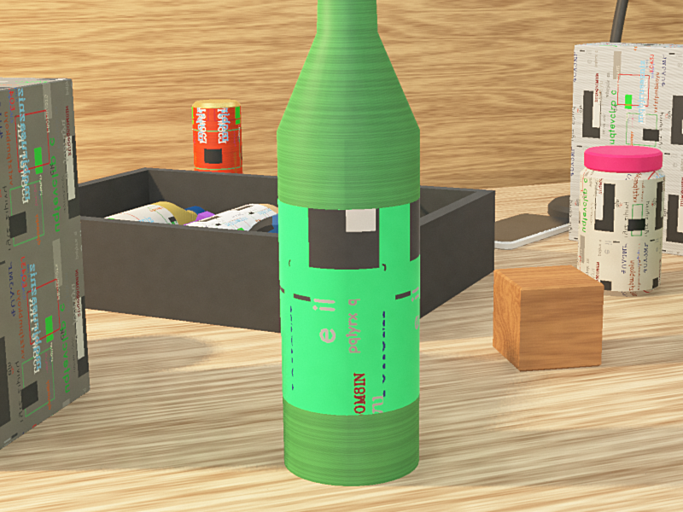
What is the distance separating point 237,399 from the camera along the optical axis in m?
0.81

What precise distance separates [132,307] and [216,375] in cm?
18.2

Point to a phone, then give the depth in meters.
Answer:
(527, 229), 1.293 meters

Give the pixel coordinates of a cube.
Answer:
[547,317]

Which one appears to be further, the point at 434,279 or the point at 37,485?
the point at 434,279

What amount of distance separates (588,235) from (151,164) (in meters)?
0.61

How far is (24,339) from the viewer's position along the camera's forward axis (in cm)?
74.5

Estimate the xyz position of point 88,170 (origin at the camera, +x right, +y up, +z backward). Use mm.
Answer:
(-292, 99, -1450)

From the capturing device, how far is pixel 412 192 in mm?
655

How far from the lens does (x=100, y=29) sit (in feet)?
4.67

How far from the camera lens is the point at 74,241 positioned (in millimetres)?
798

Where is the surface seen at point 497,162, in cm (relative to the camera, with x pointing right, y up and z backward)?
(20.2, 12.1, -162.8)

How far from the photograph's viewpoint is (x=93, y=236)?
1017 millimetres

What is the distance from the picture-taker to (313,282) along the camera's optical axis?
2.133 ft

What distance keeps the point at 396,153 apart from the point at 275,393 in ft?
0.79

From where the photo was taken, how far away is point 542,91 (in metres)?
1.63

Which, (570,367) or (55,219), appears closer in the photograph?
(55,219)

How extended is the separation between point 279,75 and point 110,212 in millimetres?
360

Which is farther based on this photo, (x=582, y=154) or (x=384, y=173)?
(x=582, y=154)
